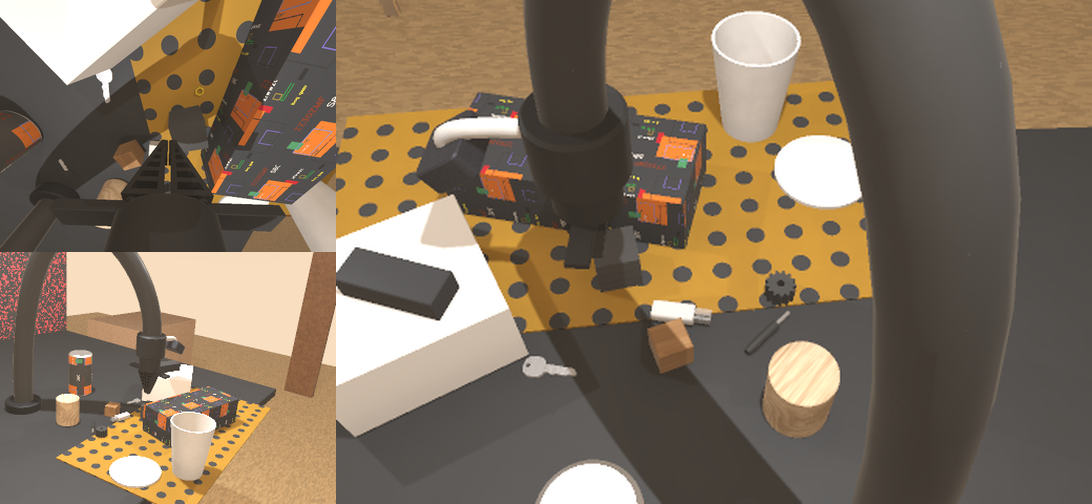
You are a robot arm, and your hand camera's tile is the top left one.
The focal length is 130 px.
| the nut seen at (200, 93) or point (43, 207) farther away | point (43, 207) |
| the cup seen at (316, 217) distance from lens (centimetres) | 17.7 |
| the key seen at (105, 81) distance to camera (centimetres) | 16.1 |
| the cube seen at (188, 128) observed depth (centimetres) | 14.6 |
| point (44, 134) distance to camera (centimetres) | 21.1 |
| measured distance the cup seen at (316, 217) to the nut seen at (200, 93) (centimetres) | 22.6 |
